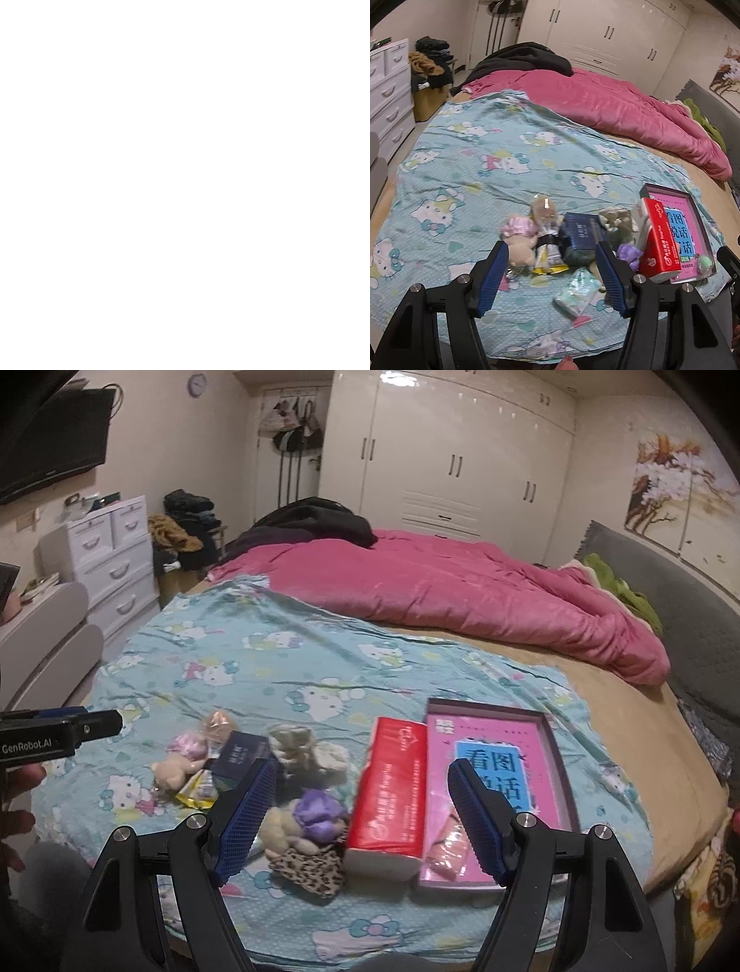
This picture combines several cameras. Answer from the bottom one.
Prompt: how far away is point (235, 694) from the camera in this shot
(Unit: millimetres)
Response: Roughly 444 mm.

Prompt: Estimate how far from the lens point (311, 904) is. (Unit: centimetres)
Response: The depth is 23.8 cm.

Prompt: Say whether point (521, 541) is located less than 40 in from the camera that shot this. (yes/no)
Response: no

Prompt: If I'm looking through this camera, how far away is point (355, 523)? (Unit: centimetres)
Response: It's roughly 103.8 cm from the lens.

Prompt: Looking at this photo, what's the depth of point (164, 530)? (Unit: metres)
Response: Around 1.149 m.

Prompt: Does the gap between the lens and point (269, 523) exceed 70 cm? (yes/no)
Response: yes

